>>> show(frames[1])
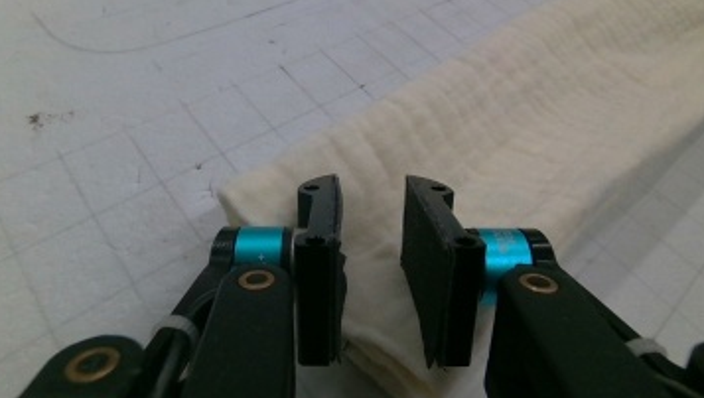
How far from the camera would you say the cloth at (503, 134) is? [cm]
15.9 centimeters from the camera.
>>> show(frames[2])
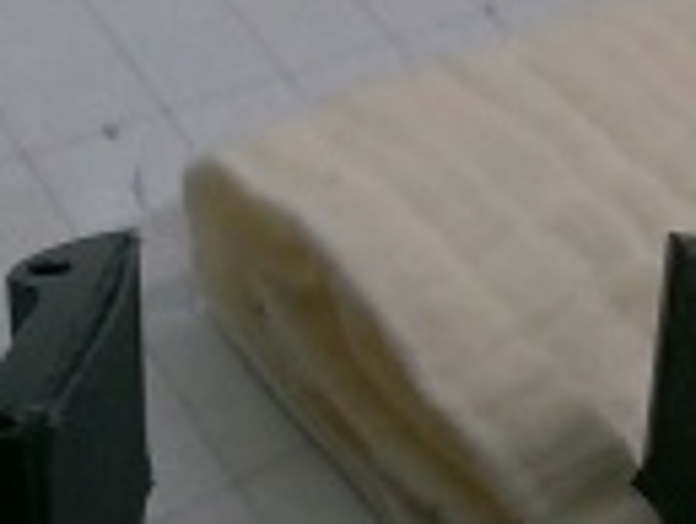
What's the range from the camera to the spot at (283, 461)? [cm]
12.6 centimeters or so.
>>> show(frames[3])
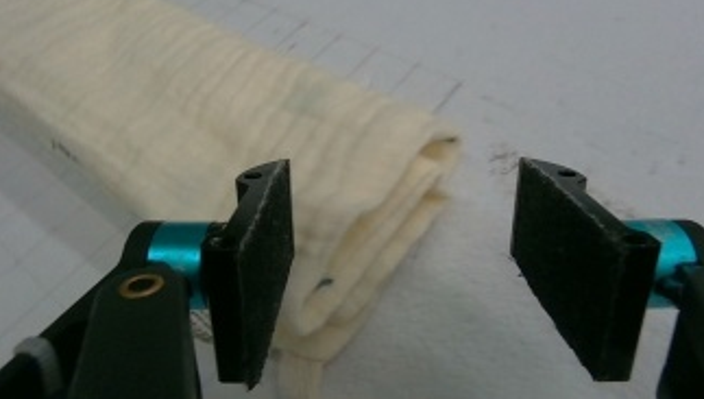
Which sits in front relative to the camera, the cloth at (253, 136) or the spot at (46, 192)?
It looks like the cloth at (253, 136) is nearer.
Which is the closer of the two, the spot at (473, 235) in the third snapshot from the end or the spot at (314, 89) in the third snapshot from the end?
The spot at (473, 235) in the third snapshot from the end is in front.
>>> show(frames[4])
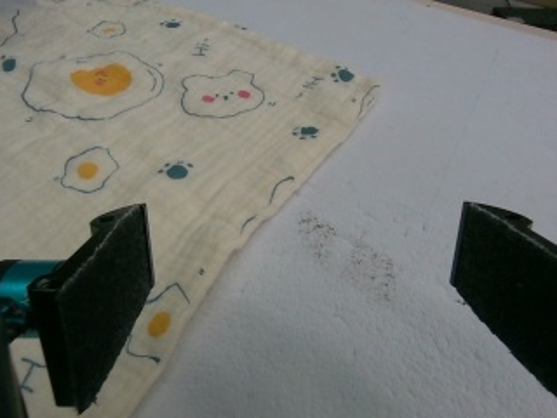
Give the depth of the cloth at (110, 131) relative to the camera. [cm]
Maybe 21.0 centimeters.
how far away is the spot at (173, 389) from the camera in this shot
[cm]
I'd say 12.6 centimeters.
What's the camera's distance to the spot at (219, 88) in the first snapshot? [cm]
Roughly 14.7 centimeters from the viewpoint.
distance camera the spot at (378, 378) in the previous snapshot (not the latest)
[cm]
The spot at (378, 378) in the previous snapshot (not the latest) sits about 12.0 centimeters away.
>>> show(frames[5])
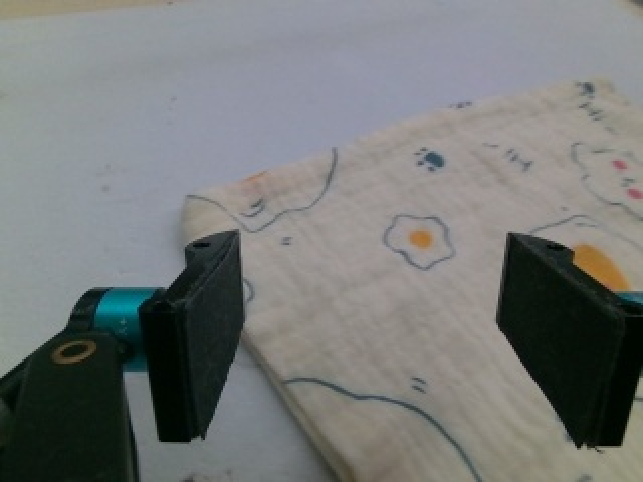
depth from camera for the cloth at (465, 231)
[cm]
18.7 centimeters or so.
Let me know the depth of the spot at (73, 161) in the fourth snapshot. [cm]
It's 19.2 centimeters away.
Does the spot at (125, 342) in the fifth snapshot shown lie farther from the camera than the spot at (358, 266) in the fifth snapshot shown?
No
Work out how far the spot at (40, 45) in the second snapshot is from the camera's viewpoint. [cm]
15.1 centimeters, roughly.
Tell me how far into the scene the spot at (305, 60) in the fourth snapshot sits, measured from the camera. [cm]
Its depth is about 27.5 centimeters.
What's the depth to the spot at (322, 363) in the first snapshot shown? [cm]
Approximately 7.9 centimeters.
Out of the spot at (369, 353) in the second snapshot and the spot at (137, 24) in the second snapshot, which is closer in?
The spot at (369, 353) in the second snapshot is nearer the lens.
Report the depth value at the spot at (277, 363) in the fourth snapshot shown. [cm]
The depth is 13.5 centimeters.
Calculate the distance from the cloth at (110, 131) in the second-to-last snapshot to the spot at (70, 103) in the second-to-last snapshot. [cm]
Around 4.0 centimeters, point to point.
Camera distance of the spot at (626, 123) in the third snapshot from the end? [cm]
It's 15.8 centimeters away.
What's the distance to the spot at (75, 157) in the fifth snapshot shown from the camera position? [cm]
17.6 centimeters, roughly.
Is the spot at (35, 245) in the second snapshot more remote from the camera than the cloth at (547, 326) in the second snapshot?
Yes
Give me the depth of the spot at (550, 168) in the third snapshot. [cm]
Approximately 9.2 centimeters.
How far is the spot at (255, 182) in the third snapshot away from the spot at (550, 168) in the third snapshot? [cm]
My estimate is 5.7 centimeters.
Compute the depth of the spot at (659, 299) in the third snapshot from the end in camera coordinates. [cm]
Roughly 7.3 centimeters.
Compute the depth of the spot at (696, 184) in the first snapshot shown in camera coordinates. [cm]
The depth is 16.5 centimeters.
